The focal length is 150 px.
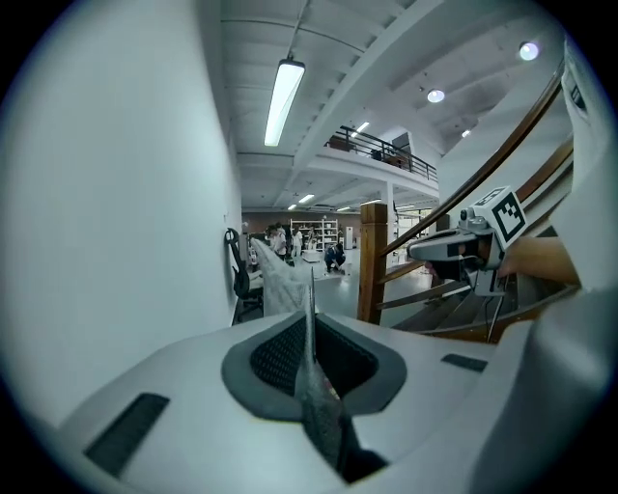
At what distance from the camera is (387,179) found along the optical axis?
3381 mm

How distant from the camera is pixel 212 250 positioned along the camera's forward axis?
1125mm

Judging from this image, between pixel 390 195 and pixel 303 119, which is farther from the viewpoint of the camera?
pixel 390 195

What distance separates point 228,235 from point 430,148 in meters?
7.448

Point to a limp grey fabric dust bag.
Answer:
(277, 285)

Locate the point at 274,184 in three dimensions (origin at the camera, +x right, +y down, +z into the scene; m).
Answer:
(-1.060, -1.850, 4.277)

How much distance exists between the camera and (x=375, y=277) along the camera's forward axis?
1051mm

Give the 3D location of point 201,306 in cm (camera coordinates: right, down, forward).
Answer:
(-67.9, 39.4, 75.9)

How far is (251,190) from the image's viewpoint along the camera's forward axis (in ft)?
13.960

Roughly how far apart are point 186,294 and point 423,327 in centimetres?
167.3

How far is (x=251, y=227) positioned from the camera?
567.1cm

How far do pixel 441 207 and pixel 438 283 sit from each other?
1.665 metres

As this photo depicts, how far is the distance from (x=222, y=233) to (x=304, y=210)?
4.514m

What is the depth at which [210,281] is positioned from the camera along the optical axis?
3.324 ft

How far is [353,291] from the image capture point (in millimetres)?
2579

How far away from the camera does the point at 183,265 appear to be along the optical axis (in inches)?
24.27

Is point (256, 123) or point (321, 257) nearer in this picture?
point (256, 123)

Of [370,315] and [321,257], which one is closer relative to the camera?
[370,315]
